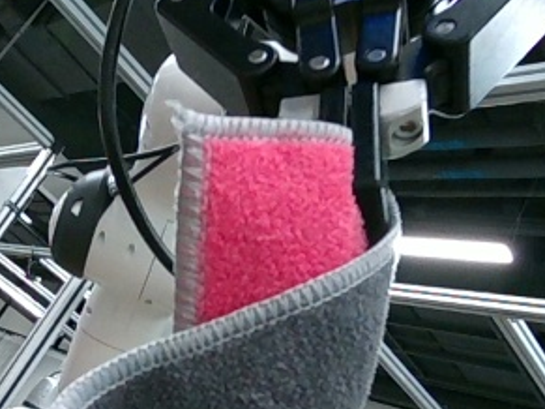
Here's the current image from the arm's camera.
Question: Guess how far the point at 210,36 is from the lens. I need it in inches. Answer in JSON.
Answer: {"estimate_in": 8.9}

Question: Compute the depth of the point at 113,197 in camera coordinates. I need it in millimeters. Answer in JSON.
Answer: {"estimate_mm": 541}

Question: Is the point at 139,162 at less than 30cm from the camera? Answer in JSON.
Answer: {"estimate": false}

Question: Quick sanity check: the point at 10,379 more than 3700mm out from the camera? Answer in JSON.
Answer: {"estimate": false}

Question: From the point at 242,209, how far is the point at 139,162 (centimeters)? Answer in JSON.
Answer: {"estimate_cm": 39.9}

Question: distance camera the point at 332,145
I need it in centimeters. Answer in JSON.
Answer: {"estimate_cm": 17.4}

